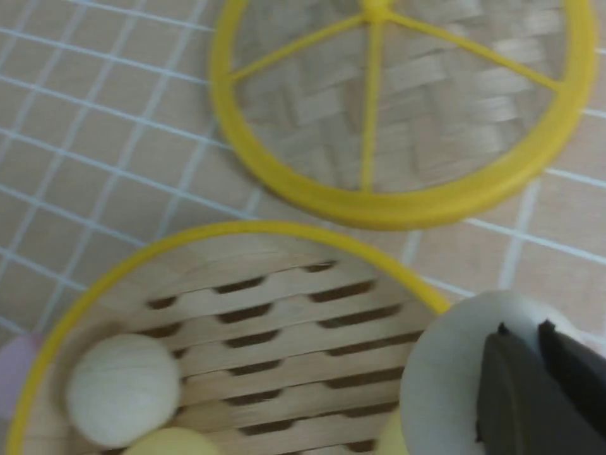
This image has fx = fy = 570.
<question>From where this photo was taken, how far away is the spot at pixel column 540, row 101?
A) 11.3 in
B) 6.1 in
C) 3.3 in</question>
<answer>A</answer>
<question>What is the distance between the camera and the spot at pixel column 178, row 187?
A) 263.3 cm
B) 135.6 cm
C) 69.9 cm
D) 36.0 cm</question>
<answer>D</answer>
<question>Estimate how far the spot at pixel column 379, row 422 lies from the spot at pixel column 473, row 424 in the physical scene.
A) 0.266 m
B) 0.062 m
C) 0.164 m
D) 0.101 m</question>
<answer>C</answer>
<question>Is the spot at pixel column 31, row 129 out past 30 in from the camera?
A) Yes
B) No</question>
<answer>B</answer>
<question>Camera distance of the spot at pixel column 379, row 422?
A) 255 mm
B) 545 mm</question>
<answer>A</answer>
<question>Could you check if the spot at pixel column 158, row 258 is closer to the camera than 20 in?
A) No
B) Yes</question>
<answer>B</answer>
